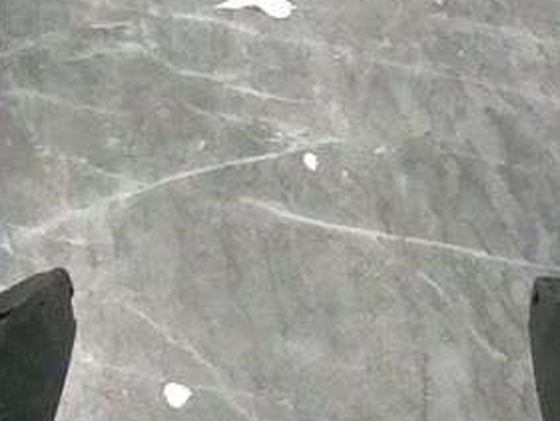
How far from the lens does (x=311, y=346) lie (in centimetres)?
32.6

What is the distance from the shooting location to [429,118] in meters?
0.36

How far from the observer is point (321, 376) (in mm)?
321

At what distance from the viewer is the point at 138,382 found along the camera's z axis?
0.33 meters

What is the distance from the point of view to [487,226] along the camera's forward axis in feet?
1.11

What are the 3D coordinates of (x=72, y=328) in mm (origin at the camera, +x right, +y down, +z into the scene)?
(-37, 21, 159)

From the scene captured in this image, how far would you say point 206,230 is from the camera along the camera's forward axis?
349 millimetres

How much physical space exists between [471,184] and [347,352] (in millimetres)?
85

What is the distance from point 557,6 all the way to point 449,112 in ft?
0.24

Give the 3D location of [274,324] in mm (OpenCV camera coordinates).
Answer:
(-2, 43, 331)

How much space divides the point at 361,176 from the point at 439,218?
0.118 feet

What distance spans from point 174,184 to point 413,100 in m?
0.11

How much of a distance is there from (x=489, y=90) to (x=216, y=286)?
0.14 metres

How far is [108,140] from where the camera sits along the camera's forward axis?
0.37 metres

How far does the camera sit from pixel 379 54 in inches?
14.73

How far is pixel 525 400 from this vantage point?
0.31 m

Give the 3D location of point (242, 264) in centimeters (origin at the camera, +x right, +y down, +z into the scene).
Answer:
(-1.4, 2.1, 34.2)
